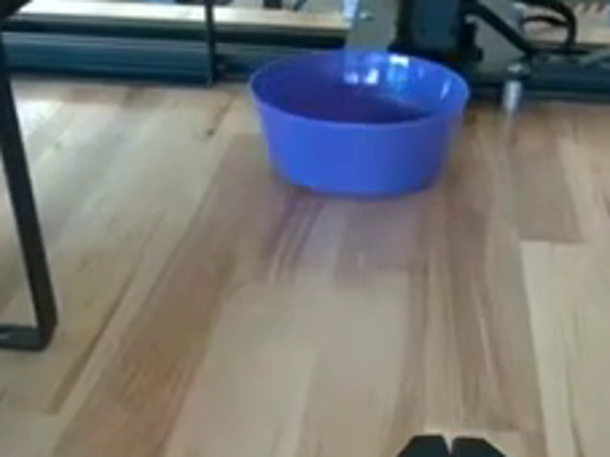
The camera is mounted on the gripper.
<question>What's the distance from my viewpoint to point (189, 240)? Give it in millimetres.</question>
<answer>429 millimetres</answer>
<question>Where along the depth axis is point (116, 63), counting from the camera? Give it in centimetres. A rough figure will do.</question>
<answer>63 centimetres</answer>
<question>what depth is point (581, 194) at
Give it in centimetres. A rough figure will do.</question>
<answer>47 centimetres</answer>
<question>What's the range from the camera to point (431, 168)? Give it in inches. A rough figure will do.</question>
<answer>19 inches</answer>
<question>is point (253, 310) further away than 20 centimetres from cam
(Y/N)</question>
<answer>Y</answer>
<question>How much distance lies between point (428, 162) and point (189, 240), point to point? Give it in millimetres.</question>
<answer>133 millimetres</answer>
